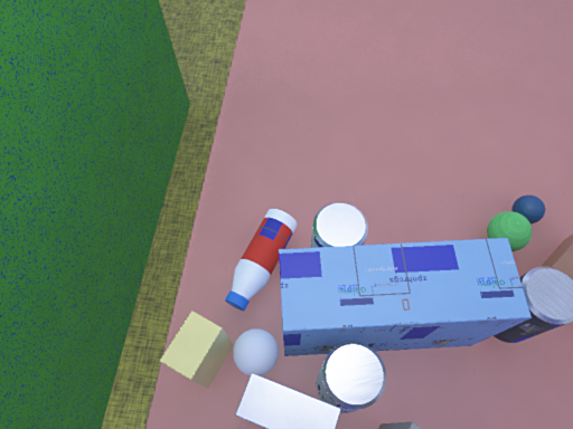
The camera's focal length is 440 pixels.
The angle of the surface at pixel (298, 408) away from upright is 90 deg.
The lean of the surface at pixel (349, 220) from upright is 90 deg.
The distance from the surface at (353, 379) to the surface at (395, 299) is 9 cm.
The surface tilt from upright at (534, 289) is 90 deg.
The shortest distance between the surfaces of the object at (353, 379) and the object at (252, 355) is 5 cm.
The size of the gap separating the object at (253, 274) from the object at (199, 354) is 4 cm.
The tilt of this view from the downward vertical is 26 deg.
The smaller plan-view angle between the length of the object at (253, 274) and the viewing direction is 27 deg.
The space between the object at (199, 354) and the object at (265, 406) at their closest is 5 cm.
